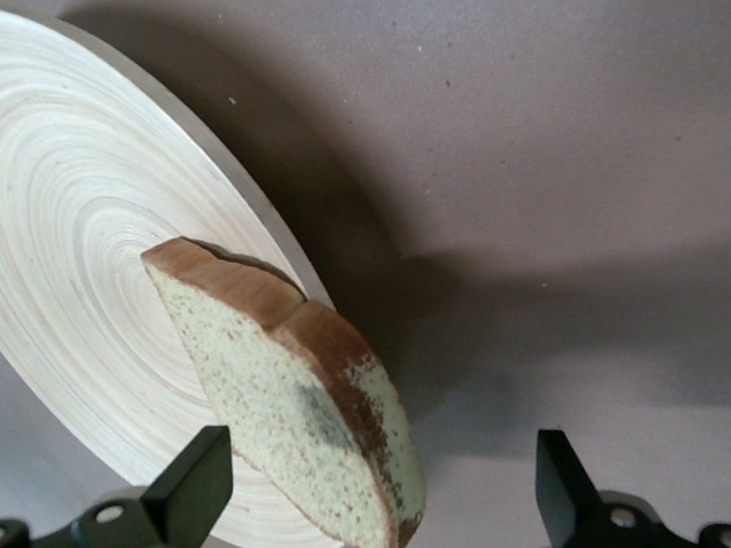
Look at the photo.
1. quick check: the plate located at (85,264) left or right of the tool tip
Left.
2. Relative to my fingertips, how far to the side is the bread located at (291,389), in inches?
1.2 inches to the left.
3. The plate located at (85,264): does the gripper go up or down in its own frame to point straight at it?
Up.
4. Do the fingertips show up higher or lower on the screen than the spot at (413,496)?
Higher.
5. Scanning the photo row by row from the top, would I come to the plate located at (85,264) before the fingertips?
Yes.
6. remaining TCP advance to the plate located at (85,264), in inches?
~4.9 inches.
